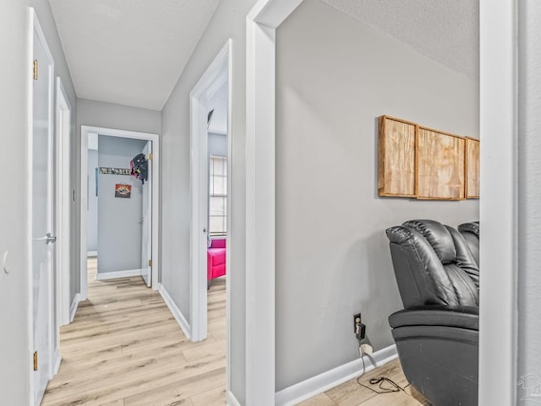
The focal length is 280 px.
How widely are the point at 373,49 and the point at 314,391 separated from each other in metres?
2.33

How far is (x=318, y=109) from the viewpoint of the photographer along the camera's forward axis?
1722 mm

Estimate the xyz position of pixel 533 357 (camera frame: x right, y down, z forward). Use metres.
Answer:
(0.45, 0.26, 0.47)

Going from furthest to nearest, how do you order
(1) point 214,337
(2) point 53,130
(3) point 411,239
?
1. (1) point 214,337
2. (2) point 53,130
3. (3) point 411,239

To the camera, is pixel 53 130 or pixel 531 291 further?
pixel 53 130

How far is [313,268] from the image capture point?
5.60ft

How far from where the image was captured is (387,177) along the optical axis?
1999 mm

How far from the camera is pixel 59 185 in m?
2.23

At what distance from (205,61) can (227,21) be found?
0.44m

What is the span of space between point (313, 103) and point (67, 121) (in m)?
2.44

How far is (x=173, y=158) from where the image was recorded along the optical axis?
121 inches

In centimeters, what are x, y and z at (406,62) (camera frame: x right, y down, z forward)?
(108, -112, 220)

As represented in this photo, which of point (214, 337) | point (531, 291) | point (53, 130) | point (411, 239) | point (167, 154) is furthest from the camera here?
point (167, 154)

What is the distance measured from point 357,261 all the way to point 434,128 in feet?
4.62

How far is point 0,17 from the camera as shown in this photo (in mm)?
970

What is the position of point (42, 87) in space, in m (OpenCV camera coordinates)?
(-1.34, -0.68, 1.60)

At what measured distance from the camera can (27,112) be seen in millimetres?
1273

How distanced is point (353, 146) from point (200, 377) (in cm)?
190

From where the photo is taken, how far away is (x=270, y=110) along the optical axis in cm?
142

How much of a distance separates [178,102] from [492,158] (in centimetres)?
294

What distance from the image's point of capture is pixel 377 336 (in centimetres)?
202

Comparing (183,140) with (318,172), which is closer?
(318,172)

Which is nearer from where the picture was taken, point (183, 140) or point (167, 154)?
point (183, 140)
